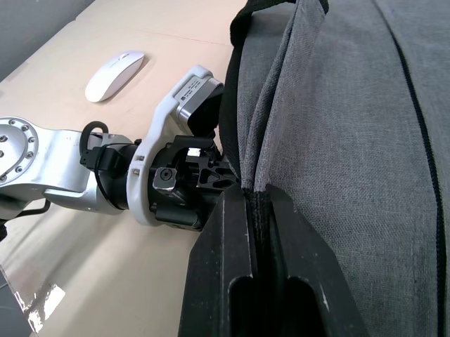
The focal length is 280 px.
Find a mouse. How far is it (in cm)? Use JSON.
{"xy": [119, 69], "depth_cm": 41.3}
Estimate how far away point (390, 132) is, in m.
0.122
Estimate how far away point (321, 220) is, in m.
0.098
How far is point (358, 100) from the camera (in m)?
0.136
